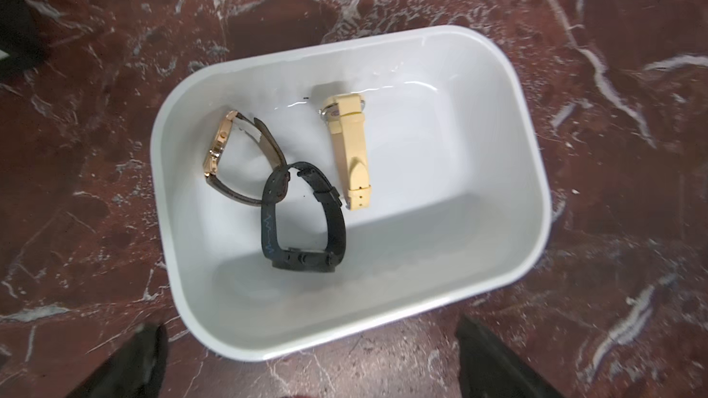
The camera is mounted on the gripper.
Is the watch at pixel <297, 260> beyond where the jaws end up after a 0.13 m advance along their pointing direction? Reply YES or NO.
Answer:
NO.
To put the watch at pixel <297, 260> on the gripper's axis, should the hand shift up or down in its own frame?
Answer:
Down.
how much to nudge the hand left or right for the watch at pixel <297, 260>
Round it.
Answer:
Left by 0.01 m.
